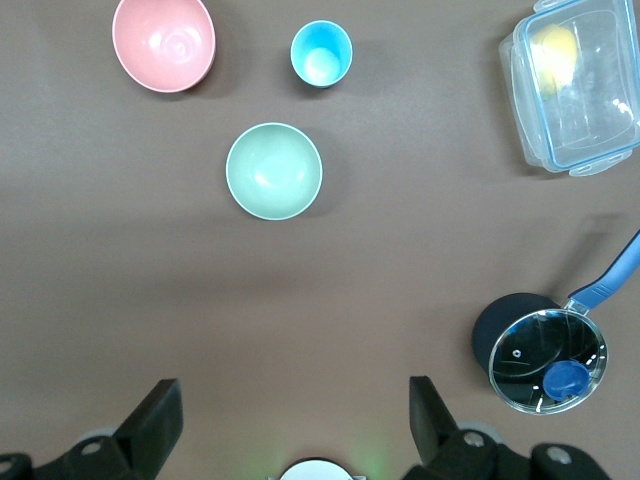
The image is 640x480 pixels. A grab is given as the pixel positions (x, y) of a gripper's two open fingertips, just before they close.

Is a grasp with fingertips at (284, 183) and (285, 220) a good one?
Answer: Yes

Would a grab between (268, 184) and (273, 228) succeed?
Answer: Yes

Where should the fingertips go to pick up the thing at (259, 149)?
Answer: [[279, 181], [293, 221]]

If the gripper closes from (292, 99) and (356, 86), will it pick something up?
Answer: No

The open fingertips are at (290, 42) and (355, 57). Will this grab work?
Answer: Yes

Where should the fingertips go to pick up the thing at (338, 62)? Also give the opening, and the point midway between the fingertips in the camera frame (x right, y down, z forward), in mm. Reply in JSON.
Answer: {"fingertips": [[289, 60], [354, 54]], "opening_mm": 90, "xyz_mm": [-1, -250, 524]}

